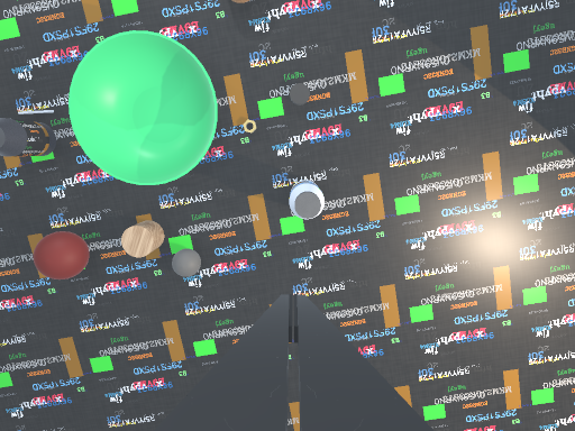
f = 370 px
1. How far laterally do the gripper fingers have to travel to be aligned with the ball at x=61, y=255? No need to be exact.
12 in left
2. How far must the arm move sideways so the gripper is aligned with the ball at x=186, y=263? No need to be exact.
6 in left
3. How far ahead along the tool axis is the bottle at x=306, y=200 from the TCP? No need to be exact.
10 in
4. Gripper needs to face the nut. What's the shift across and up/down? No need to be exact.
2 in left; 4 in up
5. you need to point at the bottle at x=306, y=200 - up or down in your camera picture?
Up
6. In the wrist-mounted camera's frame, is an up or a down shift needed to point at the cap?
Up
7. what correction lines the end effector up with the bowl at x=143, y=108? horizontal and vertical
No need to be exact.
8 in left; 5 in up
